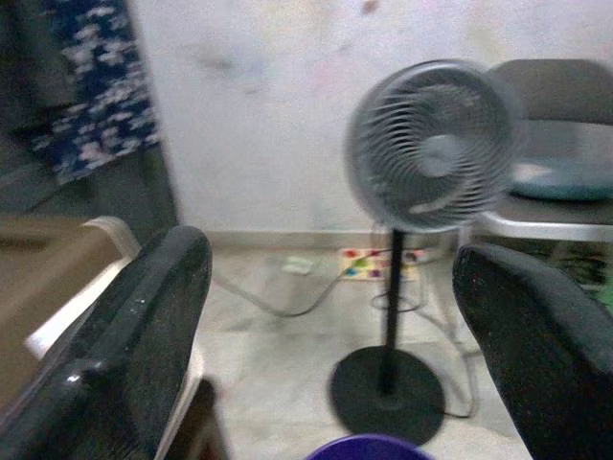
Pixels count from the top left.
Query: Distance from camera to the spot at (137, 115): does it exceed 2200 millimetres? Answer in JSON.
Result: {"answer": false}
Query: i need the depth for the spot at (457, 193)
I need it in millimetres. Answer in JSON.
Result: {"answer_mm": 627}
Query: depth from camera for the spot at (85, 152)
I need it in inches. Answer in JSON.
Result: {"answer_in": 36.4}
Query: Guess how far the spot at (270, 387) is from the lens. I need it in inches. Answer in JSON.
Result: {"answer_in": 39.5}
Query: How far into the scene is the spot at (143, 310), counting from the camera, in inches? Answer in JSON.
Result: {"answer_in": 2.5}
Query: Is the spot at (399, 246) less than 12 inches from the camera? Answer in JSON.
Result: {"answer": false}
